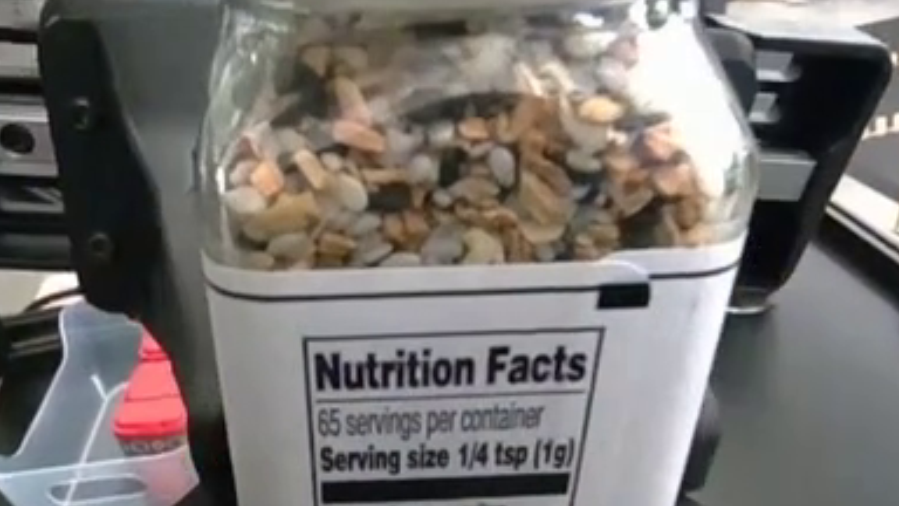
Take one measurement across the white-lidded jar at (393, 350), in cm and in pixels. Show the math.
Actual span: about 4.4 cm
Endpoints: (216, 350), (712, 350)
Apparent span = 712 - 216 = 496 px
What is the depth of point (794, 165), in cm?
14.6
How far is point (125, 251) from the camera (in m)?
0.139
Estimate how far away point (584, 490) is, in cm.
7.1
